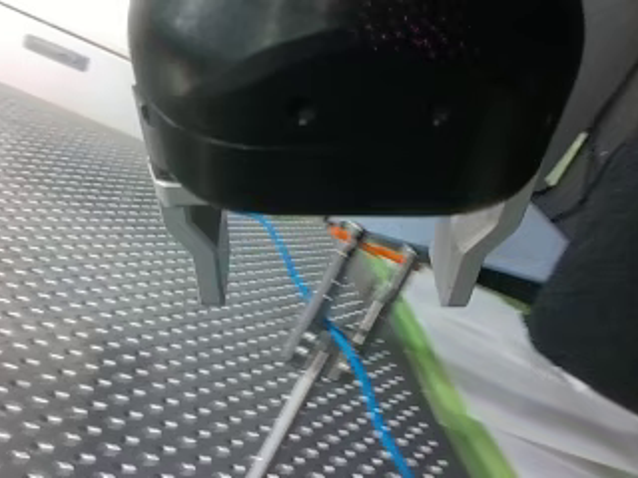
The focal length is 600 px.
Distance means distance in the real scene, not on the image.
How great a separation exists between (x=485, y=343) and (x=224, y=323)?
15.39 inches

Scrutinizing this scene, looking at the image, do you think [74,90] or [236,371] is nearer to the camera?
[236,371]

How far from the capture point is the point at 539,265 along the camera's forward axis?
107.3 cm

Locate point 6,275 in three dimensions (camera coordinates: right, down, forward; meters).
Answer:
(-0.204, 0.024, 0.387)

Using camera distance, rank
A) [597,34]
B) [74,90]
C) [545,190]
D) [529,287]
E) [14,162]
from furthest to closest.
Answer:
[545,190] > [597,34] > [74,90] > [529,287] > [14,162]

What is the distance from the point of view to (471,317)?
804mm

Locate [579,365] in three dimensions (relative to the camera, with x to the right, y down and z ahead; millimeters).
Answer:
(355, 174, 846)

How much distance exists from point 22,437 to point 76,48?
101.1 cm

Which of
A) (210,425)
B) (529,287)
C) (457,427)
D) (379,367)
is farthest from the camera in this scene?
(529,287)

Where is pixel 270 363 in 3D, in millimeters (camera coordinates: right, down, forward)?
(-36, 92, 443)

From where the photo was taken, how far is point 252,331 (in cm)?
47.5

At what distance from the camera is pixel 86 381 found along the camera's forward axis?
1.088ft

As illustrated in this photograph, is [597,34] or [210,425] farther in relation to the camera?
[597,34]

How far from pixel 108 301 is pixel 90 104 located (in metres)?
0.860

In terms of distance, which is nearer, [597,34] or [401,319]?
[401,319]

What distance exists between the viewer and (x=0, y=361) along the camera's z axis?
31.4 centimetres

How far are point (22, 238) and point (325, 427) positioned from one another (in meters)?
0.260

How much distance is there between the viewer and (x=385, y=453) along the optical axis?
0.408m

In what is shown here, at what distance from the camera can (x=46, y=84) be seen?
3.704 ft

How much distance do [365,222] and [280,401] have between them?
1.927 ft

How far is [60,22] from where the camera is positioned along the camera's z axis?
1.113m

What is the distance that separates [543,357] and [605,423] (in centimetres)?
18.5

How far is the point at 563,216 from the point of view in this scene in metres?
1.325
